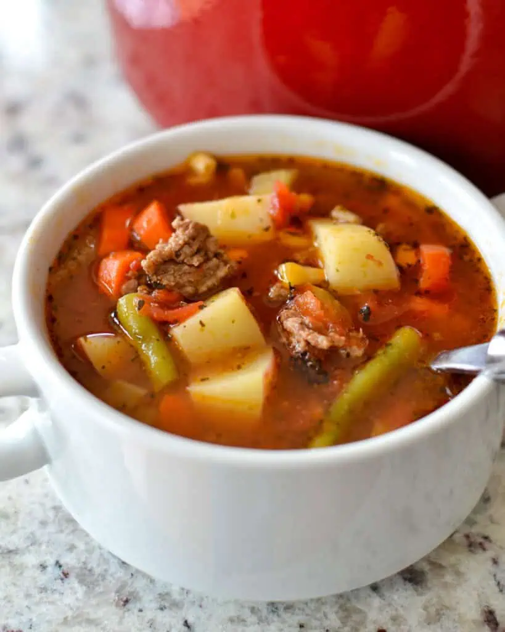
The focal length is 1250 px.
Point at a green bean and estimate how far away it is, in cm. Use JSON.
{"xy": [369, 385], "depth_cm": 29.5}
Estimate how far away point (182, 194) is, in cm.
35.1
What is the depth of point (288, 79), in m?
0.353
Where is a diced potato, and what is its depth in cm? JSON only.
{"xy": [234, 218], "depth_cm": 33.7}
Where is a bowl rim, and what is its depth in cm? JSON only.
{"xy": [220, 452], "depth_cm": 26.5}
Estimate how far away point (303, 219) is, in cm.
34.5
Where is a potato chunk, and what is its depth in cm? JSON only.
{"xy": [218, 328], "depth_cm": 30.6}
